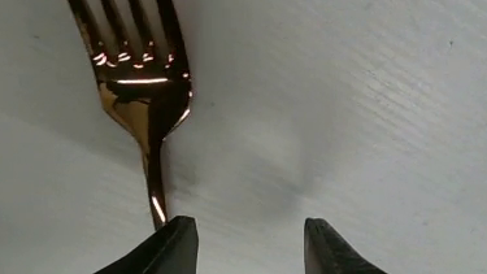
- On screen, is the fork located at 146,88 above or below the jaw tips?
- Above.
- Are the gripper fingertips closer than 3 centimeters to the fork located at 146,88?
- No.
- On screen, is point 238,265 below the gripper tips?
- Yes.
